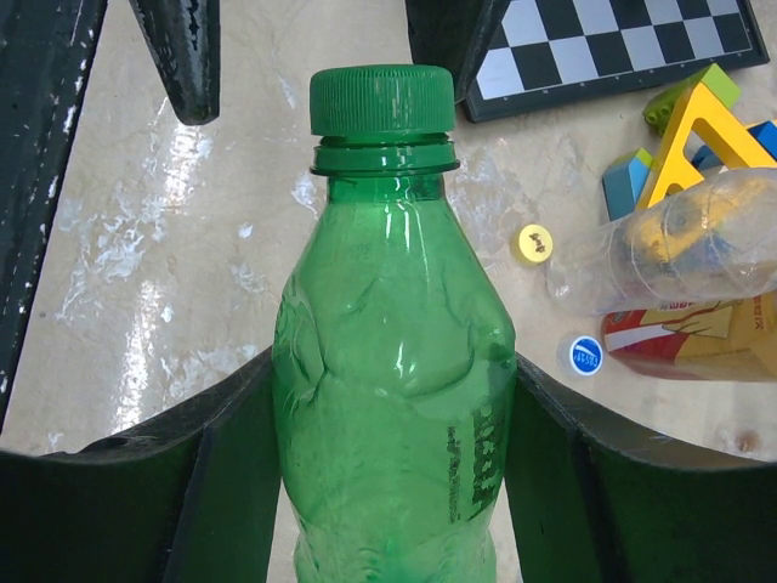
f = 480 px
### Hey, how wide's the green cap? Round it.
Best guess: 0.01 metres.

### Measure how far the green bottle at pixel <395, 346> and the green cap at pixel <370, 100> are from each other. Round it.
My estimate is 0.05 metres.

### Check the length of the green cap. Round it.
Maybe 0.03 metres.

